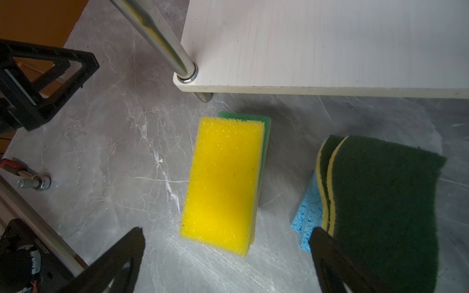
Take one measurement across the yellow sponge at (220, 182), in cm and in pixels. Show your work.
Real span ≈ 6.7 cm
Endpoints: (189, 177), (257, 189)
Span in pixels = √((257 − 189)² + (189 − 177)²) = 69 px
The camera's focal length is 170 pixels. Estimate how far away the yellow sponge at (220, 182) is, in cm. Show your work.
Distance = focal length × real span ÷ span in pixels = 170 × 6.7 ÷ 69 = 16.5 cm
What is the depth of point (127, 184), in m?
0.285
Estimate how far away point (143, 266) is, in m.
0.250
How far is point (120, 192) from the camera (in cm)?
28.6
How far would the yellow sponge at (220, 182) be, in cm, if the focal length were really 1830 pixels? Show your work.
Distance = focal length × real span ÷ span in pixels = 1830 × 6.7 ÷ 69 = 177.7 cm
